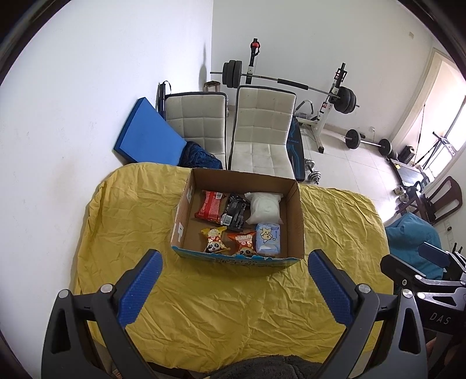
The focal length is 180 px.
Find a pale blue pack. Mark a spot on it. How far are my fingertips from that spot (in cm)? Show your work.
Where the fingertips would meet: pixel (233, 245), depth ≈ 13.1 cm
Pale blue pack: pixel (268, 238), depth ≈ 49.5 cm
Forward = object depth − fingertip depth = 49.5 − 13.1 = 36.4 cm
Right of the fingertips ≈ 9.8 cm
Down from the fingertips ≈ 8.0 cm
Distance = √(forward² + right² + down²) = √(36.4² + 9.8² + 8.0²) = 38.5 cm
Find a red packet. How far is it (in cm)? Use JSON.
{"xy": [210, 206], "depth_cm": 53.1}
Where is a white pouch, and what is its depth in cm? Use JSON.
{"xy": [264, 208], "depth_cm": 52.0}
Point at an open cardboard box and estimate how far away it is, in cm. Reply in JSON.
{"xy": [296, 221], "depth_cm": 49.4}
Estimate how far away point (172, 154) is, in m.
0.913
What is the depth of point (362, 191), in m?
1.646
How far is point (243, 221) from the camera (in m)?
0.559
